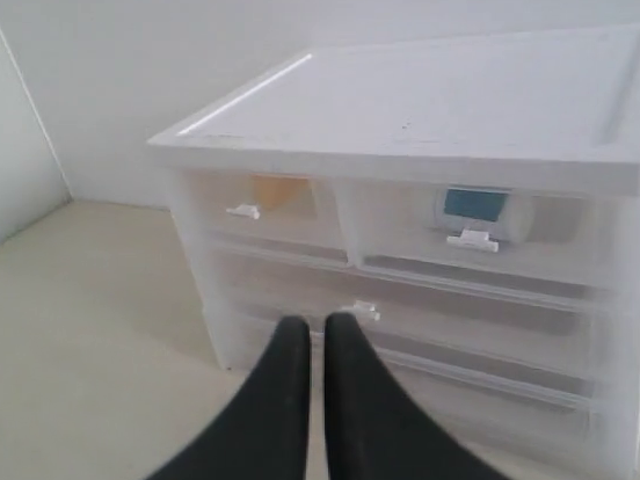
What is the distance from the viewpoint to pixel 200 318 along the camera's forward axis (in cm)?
65.6

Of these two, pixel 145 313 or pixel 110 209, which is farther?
pixel 110 209

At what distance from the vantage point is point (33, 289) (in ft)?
2.644

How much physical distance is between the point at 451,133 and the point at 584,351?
0.509 ft

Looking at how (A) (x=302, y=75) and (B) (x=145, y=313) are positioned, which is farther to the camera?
(B) (x=145, y=313)

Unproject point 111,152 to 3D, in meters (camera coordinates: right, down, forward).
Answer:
(-0.339, -0.143, 0.926)

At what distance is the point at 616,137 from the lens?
0.299 metres

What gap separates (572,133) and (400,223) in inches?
4.55

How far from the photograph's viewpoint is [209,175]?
0.449m

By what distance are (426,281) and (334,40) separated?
33.3cm

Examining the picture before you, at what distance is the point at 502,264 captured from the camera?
0.353 m

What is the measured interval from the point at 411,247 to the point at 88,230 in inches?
28.32

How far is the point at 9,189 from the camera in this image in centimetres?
98.0

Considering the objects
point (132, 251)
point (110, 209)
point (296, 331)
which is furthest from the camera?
point (110, 209)

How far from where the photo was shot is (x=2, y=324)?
2.432 feet

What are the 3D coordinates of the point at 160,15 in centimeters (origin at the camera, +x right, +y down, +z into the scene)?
(-20.3, -28.6, 71.4)

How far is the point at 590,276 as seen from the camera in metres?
0.329

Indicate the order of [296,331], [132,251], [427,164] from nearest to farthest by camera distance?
[296,331], [427,164], [132,251]

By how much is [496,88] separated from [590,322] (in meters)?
0.174

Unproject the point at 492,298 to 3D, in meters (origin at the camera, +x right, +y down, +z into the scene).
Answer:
(0.109, 0.037, 0.366)

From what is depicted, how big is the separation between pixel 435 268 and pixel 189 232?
212mm

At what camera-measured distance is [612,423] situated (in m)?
0.373

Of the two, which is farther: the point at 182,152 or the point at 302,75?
the point at 302,75
